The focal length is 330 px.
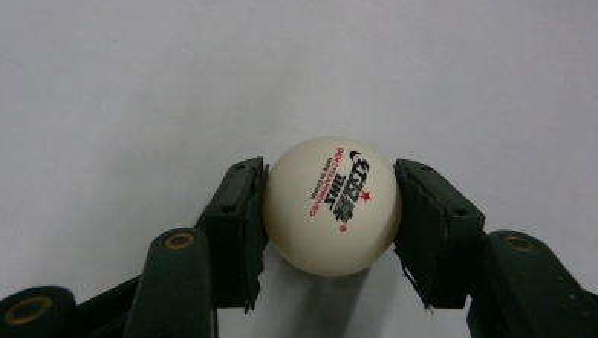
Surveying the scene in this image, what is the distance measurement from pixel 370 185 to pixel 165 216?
3.02 inches

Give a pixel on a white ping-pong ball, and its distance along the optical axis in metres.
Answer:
[331, 205], 0.070 metres

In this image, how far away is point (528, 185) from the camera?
0.426 feet

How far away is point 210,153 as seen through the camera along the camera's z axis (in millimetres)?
124

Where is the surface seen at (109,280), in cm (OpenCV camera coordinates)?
(-6.2, 3.7, 10.7)

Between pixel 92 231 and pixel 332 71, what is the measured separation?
4.31 inches

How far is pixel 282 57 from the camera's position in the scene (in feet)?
0.462

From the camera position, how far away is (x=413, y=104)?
13.8 cm

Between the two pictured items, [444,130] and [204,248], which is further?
[444,130]

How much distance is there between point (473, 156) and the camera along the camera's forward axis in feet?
0.434

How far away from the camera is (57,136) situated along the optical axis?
122 mm

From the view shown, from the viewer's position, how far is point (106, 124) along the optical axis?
0.125m

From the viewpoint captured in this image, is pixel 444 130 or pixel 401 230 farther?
pixel 444 130

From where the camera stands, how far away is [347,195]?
0.070 meters

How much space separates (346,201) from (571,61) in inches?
5.95

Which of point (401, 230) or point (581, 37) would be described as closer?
point (401, 230)

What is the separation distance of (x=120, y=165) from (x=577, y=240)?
17.3cm

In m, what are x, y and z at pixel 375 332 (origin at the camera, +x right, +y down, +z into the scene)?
(0.025, 0.054, 0.108)
